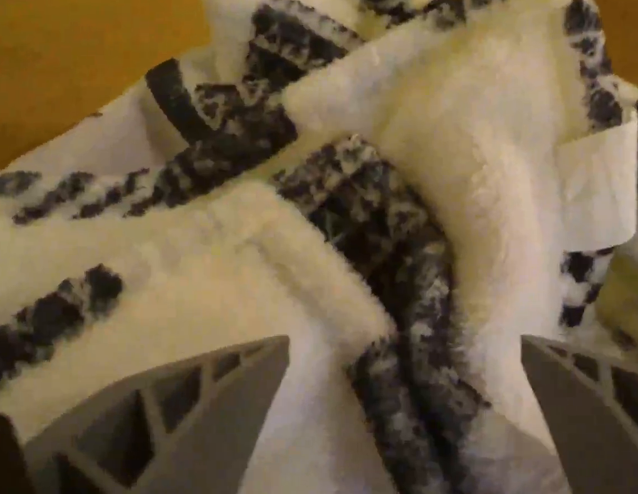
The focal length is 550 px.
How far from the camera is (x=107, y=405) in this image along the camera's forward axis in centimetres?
8.9

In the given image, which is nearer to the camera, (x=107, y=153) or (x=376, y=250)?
(x=376, y=250)

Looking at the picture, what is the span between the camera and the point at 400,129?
0.473 feet

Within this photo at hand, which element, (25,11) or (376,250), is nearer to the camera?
(376,250)

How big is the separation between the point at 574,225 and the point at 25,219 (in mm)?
144

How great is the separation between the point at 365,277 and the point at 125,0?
45.0 centimetres

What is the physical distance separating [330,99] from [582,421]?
107 mm

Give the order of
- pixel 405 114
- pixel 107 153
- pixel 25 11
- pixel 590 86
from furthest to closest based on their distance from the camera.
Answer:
pixel 25 11, pixel 107 153, pixel 405 114, pixel 590 86

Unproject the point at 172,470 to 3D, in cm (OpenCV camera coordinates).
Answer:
(-2.2, 3.2, 8.1)

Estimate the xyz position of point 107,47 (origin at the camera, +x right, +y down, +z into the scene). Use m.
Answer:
(-0.170, -0.155, 0.425)

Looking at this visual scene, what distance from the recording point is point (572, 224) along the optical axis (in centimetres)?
12.9

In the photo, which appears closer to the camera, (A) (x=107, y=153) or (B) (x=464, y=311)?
(B) (x=464, y=311)

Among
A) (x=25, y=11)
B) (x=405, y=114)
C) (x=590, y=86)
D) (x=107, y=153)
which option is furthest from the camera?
(x=25, y=11)

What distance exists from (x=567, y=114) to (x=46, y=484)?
12.7 cm

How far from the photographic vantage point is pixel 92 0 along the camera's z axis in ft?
1.561

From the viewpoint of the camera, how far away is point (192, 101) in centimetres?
19.0

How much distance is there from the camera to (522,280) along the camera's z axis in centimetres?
12.9

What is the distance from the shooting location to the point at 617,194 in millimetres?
122

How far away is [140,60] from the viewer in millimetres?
419

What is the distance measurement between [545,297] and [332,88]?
84 millimetres

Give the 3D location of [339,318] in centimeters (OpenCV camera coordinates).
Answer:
(0.4, 1.8, 13.3)

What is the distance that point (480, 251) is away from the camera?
0.429 feet
